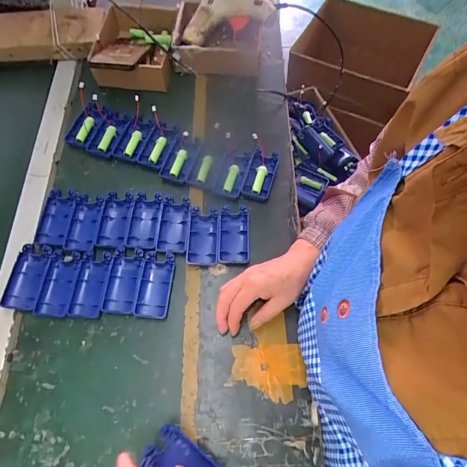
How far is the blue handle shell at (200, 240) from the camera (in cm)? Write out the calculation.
Endpoints: (212, 210), (206, 266)
Real span: about 8.5 cm
Span in the image = sqrt((212 - 206)^2 + (266 - 210)^2) = 56 px
Focal length: about 340 px
Distance from the camera = focal length * real span / span in the image = 340 * 8.5 / 56 = 51.6 cm
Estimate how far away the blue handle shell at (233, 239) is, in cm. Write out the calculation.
Endpoints: (241, 206), (241, 265)
Real span: about 9.0 cm
Span in the image = 265 - 206 = 59 px
Distance from the camera = focal length * real span / span in the image = 340 * 9.0 / 59 = 51.9 cm
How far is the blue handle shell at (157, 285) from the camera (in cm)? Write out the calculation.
Endpoints: (159, 254), (148, 318)
Real span: about 9.3 cm
Span in the image = sqrt((159 - 148)^2 + (318 - 254)^2) = 65 px
Distance from the camera = focal length * real span / span in the image = 340 * 9.3 / 65 = 48.6 cm
